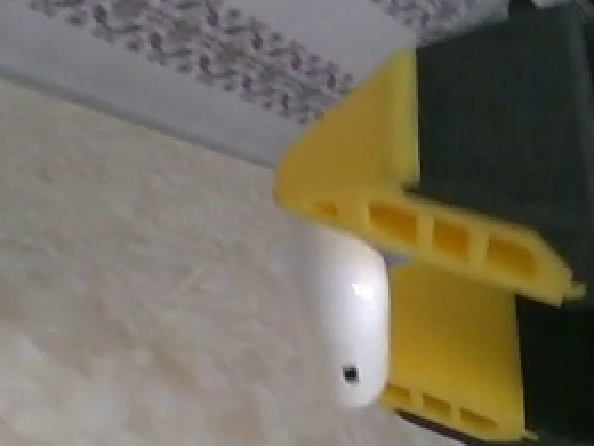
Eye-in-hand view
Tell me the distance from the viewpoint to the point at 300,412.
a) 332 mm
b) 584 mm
b
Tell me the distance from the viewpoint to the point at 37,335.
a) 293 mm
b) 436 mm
b
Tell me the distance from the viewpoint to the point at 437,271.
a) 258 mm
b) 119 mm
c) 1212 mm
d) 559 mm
a
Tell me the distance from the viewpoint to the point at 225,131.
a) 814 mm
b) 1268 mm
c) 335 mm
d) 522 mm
a
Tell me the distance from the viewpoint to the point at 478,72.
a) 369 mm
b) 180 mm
b
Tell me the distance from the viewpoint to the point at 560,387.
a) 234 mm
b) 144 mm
a
